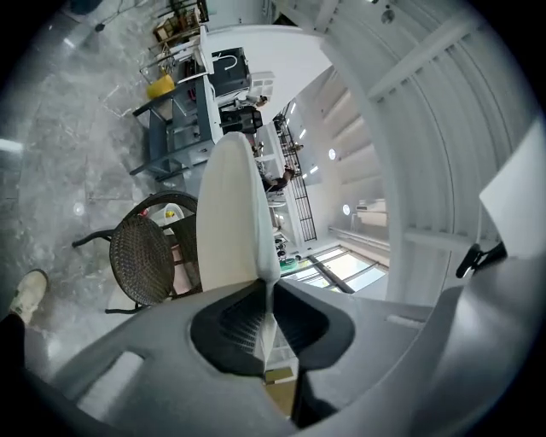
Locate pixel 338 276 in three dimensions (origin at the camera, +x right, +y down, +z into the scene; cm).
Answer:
(229.6, 207.5, 390.5)

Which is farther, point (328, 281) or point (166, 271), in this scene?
point (328, 281)

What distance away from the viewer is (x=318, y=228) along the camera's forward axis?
6.893 metres

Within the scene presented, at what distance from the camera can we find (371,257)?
406.8 centimetres

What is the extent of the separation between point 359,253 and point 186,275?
19.443ft

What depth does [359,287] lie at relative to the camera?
3125 millimetres

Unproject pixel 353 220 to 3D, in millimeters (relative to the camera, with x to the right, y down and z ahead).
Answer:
(3943, 186, 5574)

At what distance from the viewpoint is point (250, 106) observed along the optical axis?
1.935 meters

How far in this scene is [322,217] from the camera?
685.2 cm

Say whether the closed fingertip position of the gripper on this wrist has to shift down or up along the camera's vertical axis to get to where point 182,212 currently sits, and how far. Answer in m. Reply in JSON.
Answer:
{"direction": "up", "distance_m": 0.088}

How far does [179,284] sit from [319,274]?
4670 mm

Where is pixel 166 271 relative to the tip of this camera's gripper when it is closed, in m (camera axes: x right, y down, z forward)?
(-0.557, 0.236, 0.426)

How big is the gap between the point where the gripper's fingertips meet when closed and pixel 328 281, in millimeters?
4761

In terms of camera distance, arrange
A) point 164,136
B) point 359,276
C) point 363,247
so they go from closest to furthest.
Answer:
point 164,136, point 359,276, point 363,247

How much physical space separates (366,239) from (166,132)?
6257 mm

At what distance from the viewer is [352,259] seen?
4.546 metres

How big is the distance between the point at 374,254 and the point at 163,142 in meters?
6.100

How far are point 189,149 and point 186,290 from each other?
1.165 metres

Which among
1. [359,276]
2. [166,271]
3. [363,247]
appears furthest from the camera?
[363,247]

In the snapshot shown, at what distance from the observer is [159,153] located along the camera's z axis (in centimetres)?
87.4

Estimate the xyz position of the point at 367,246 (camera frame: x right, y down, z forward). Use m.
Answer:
(3.825, 1.180, 4.389)

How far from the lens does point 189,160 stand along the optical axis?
0.959 meters

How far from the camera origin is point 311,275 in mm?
4522

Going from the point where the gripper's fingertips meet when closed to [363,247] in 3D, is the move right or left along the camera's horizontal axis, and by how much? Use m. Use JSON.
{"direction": "right", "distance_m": 3.715}

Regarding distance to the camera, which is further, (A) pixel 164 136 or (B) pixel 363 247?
(B) pixel 363 247

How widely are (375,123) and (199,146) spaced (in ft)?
6.586

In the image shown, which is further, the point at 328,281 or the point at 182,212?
the point at 328,281
